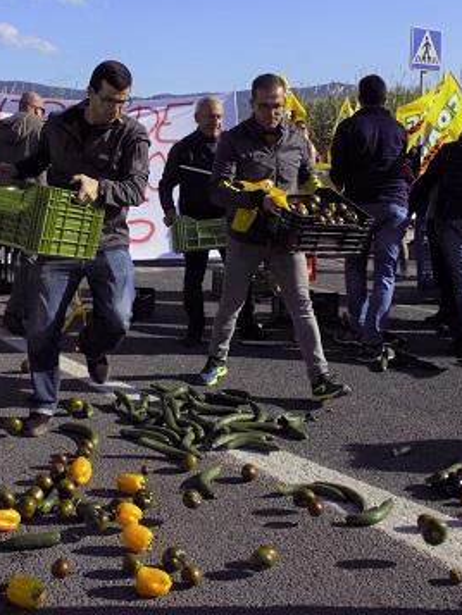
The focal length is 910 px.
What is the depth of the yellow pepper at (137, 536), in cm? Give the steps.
Endpoints: (120, 538), (153, 538)
Actual span ≈ 14.7 cm
Apparent span = 153 - 120 = 33 px
Distance = focal length * actual span / apparent span = 910 * 14.7 / 33 = 405.4 cm
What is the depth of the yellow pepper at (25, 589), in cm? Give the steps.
Endpoints: (3, 591), (46, 591)
Actual span ≈ 16.4 cm
Apparent span = 46 - 3 = 43 px
Distance = focal length * actual span / apparent span = 910 * 16.4 / 43 = 347.1 cm
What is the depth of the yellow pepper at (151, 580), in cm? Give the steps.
Endpoints: (134, 581), (173, 581)
Actual span ≈ 15.4 cm
Apparent span = 173 - 134 = 39 px
Distance = focal length * actual span / apparent span = 910 * 15.4 / 39 = 359.3 cm
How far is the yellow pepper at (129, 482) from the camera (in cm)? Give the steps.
Endpoints: (116, 484), (147, 484)
Actual span ≈ 15.9 cm
Apparent span = 147 - 116 = 31 px
Distance = focal length * actual span / apparent span = 910 * 15.9 / 31 = 466.7 cm
